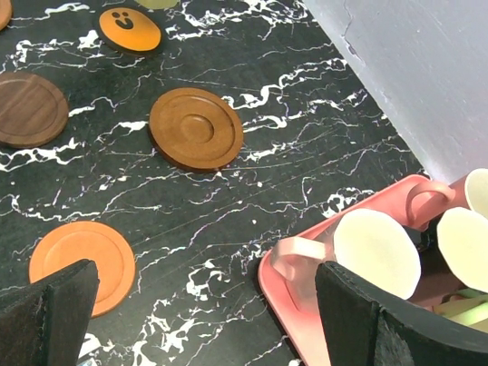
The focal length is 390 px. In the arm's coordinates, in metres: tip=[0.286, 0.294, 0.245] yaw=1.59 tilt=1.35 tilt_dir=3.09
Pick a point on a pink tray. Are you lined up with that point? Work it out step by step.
Pink tray: pixel (302, 326)
Going straight down, the gripper lands at: (137, 354)
Error right in the image ≈ 0.161 m
Error up in the image ≈ 0.031 m
Image right, in the arm's axes = (cos(yaw), sin(yaw)) = (cos(1.59), sin(1.59)) = (-0.019, 1.000)
Image up, in the arm's axes = (-sin(yaw), cos(yaw)) = (-1.000, -0.019)
Move = error right × image right + error up × image up = 0.161 × (-0.019, 1.000) + 0.031 × (-1.000, -0.019) = (-0.034, 0.160) m
Goal = tip + move = (0.286, 0.294) + (-0.034, 0.160) = (0.252, 0.454) m
Distance to move = √((-0.034)² + 0.160²) = 0.164 m
Lined up (within 0.02 m)? 0.164 ≥ 0.02, so no
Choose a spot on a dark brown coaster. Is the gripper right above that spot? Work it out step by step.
Dark brown coaster: pixel (19, 106)
Going straight down, the gripper lands at: (137, 354)
Error right in the image ≈ -0.139 m
Error up in the image ≈ 0.231 m
Image right, in the arm's axes = (cos(yaw), sin(yaw)) = (cos(1.59), sin(1.59)) = (-0.019, 1.000)
Image up, in the arm's axes = (-sin(yaw), cos(yaw)) = (-1.000, -0.019)
Move = error right × image right + error up × image up = -0.139 × (-0.019, 1.000) + 0.231 × (-1.000, -0.019) = (-0.228, -0.143) m
Goal = tip + move = (0.286, 0.294) + (-0.228, -0.143) = (0.058, 0.151) m
Distance to move = √((-0.228)² + (-0.143)²) = 0.269 m
Lined up (within 0.02 m)? 0.269 ≥ 0.02, so no
